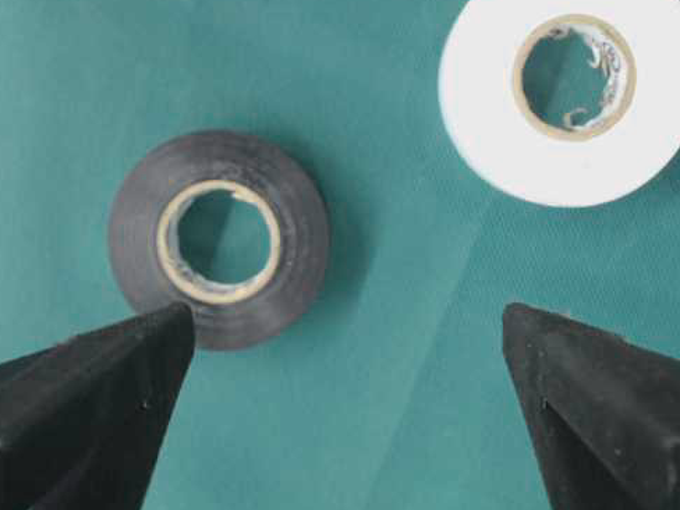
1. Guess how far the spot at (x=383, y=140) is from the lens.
The depth is 0.279m.
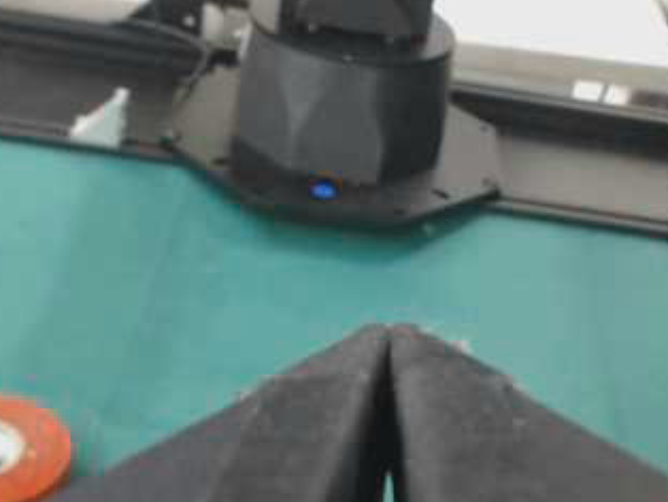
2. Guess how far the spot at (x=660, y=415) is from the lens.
The depth is 0.662m.
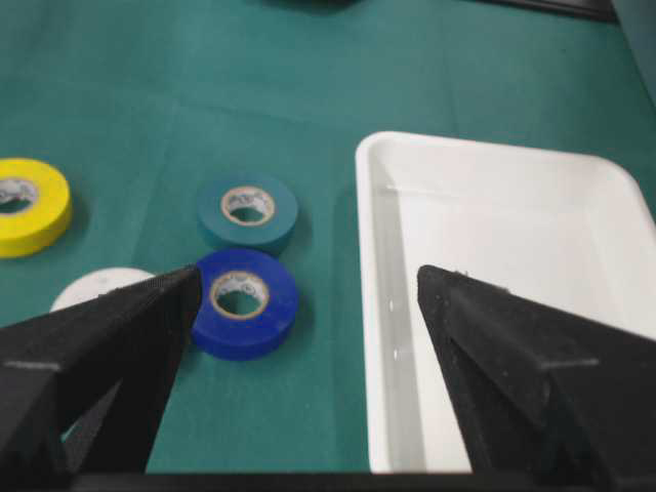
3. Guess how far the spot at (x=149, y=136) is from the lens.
The depth is 0.513m.
